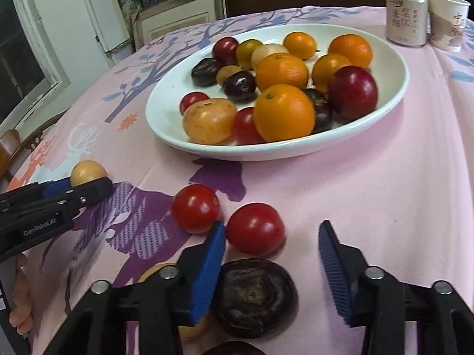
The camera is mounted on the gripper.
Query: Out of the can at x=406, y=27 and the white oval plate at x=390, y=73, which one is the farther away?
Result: the can
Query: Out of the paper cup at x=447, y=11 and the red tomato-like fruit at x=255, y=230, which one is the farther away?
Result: the paper cup
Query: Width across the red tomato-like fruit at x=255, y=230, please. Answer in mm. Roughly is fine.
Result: about 29 millimeters
